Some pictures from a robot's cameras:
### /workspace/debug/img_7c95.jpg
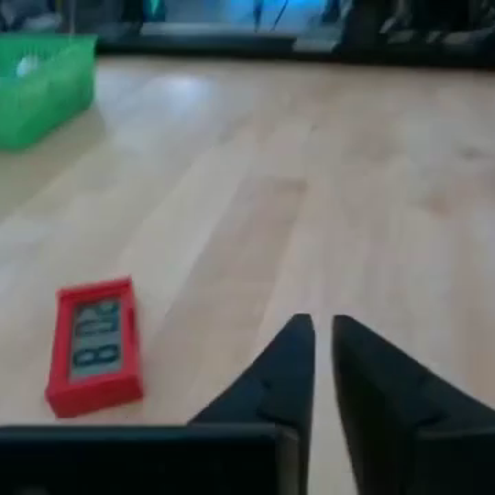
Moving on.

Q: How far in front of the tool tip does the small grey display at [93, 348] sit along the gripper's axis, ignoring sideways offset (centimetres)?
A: 6.3
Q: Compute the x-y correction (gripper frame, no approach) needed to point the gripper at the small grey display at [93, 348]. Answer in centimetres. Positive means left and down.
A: (+8.7, +4.5)
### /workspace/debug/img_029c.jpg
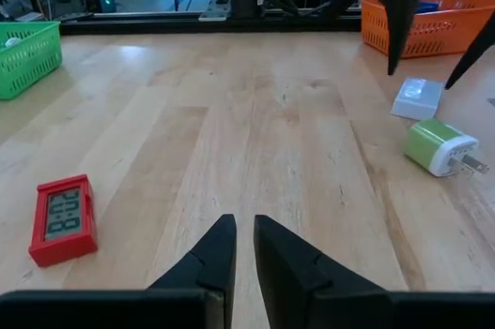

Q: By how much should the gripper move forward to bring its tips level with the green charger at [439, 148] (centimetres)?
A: 10.3
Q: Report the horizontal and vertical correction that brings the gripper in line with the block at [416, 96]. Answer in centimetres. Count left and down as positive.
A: (-17.7, -2.5)
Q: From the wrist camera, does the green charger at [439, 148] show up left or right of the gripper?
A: right
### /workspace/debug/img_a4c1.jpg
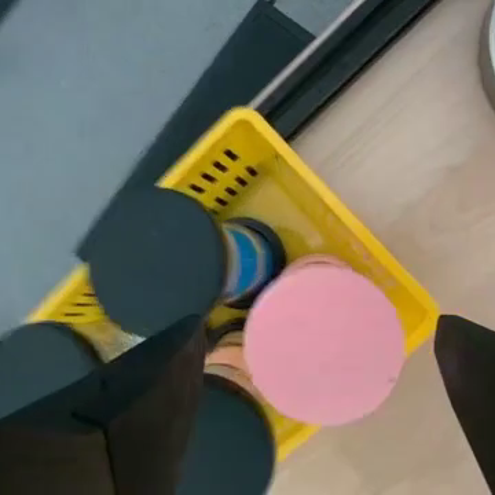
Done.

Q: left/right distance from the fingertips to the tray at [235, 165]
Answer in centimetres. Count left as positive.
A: +3.0
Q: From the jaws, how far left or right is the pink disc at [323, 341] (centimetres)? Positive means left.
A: -0.5
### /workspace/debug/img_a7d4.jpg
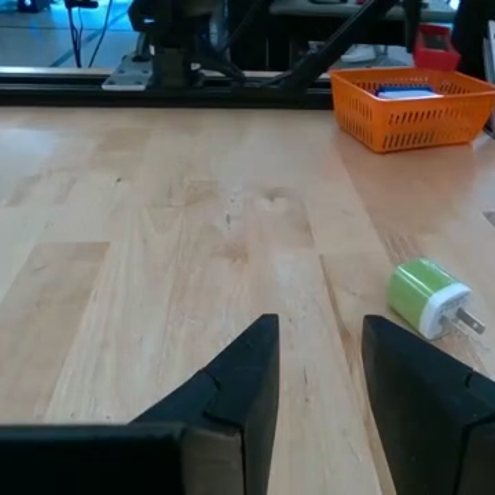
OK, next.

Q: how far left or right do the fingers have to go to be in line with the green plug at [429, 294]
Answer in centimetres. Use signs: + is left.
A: -6.6
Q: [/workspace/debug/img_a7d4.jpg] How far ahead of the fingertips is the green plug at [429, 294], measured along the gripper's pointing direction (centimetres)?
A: 10.8
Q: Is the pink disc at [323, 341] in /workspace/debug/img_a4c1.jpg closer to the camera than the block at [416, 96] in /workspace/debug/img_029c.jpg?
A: Yes.
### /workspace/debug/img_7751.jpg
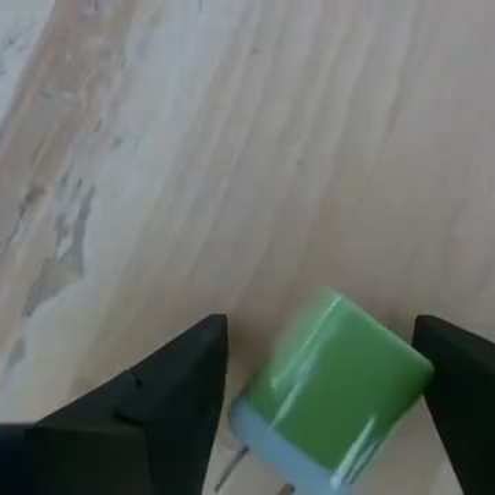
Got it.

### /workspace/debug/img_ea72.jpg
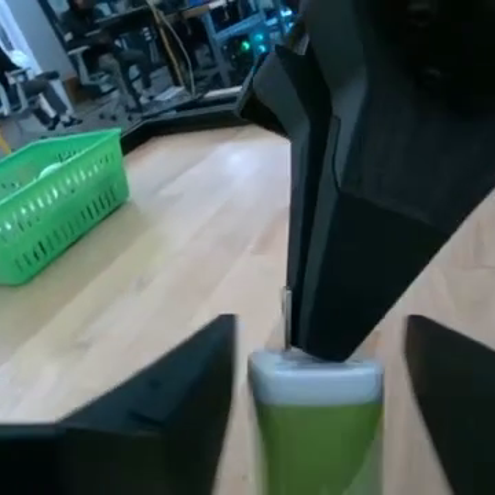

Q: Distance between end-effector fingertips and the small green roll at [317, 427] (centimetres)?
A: 2.5
